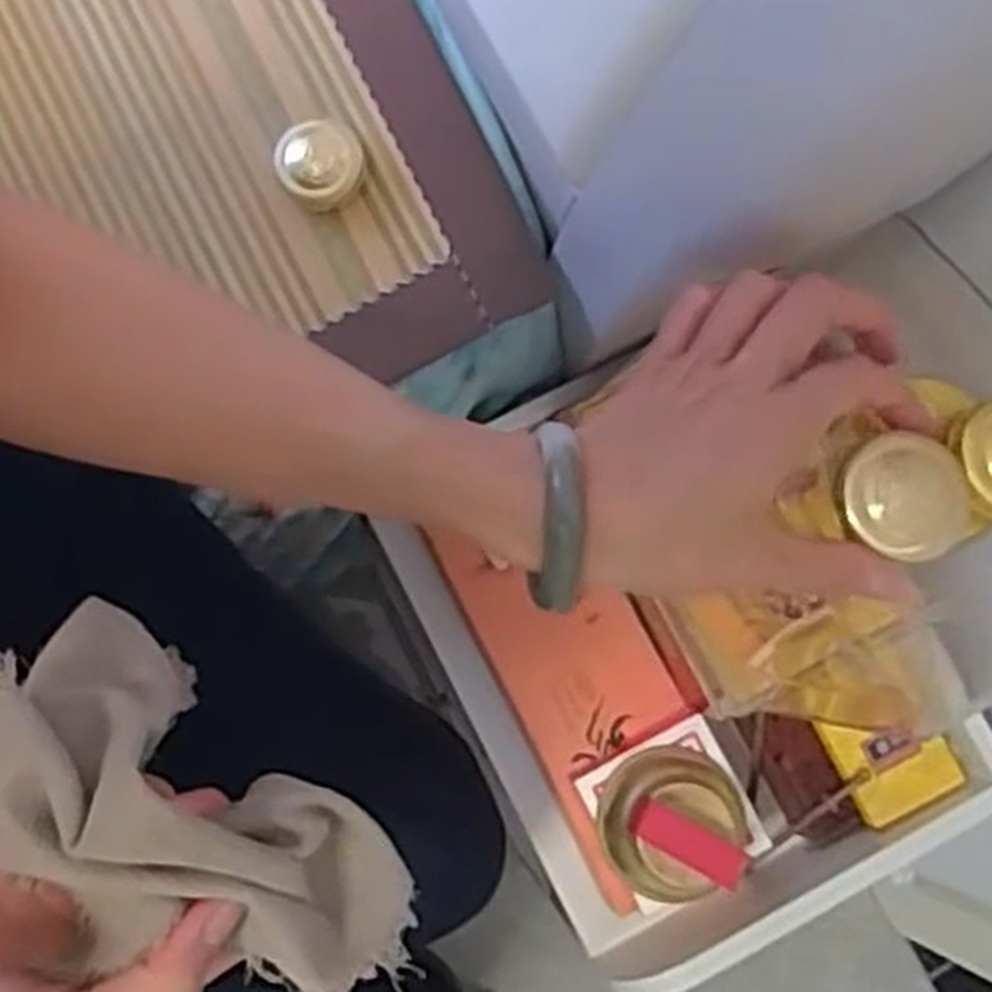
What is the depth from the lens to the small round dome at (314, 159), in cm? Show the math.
Edge pixels: (273, 164), (368, 164)
True size parallel to the image plane: about 5.0 cm
Size in pixels = 368 - 273 = 95 px
Focal length: about 1140 px
Distance from the camera = focal length * true size / size in pixels = 1140 * 5.0 / 95 = 60.0 cm
